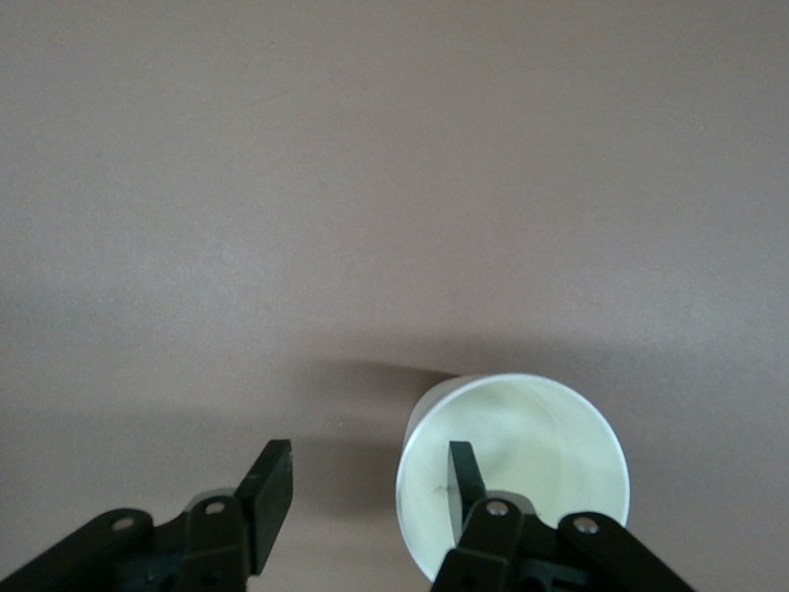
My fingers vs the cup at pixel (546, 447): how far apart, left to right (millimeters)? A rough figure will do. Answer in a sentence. The left/right gap between the gripper fingers and the cup at pixel (546, 447) measures 73 mm to the right.
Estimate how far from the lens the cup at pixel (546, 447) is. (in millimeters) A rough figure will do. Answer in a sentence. In camera coordinates, the cup at pixel (546, 447) has a depth of 202 mm.
